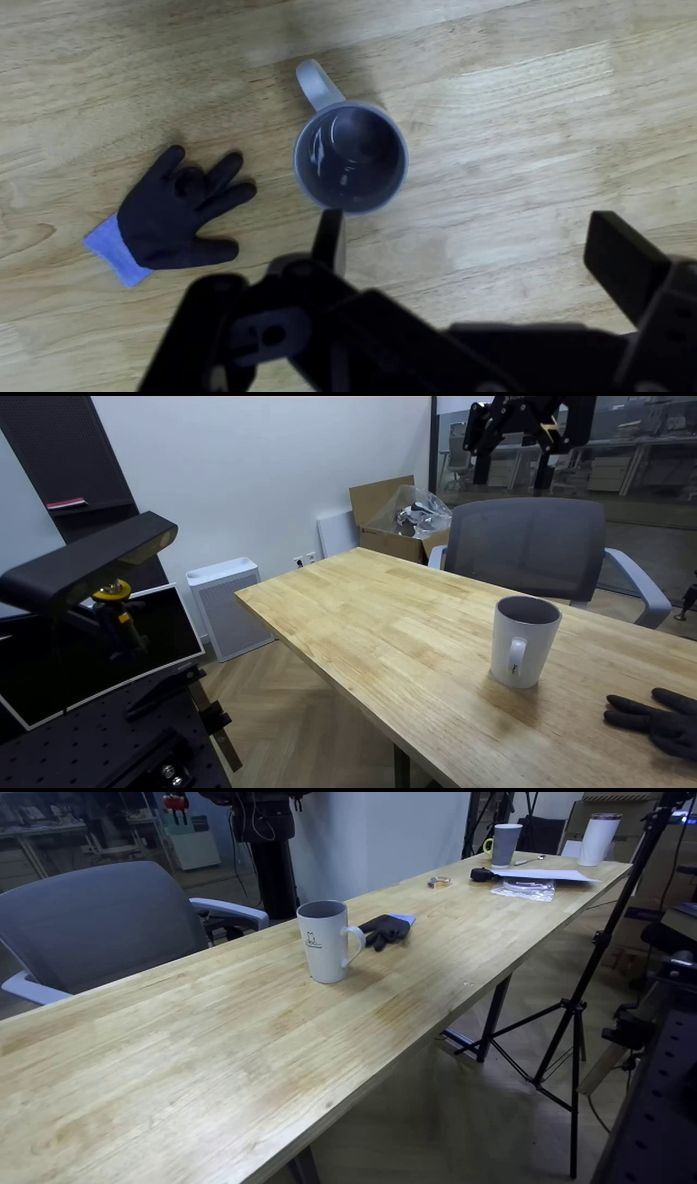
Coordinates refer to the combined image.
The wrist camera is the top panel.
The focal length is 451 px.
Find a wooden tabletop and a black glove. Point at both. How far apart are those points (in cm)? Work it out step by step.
Wooden tabletop: pixel (510, 121), depth ~ 44.9 cm
Black glove: pixel (157, 216), depth ~ 45.6 cm
Difference in the image plane ~ 36.8 cm
Depth difference = 45.6 - 44.9 = 0.7 cm
Total distance = sqrt(difference in the image plane**2 + depth difference**2) = sqrt(36.8**2 + 0.7**2) = 36.8 cm
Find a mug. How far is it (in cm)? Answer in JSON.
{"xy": [351, 158], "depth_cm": 44.8}
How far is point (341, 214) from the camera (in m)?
0.150
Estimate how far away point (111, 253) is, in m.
0.477
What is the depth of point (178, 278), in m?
0.493
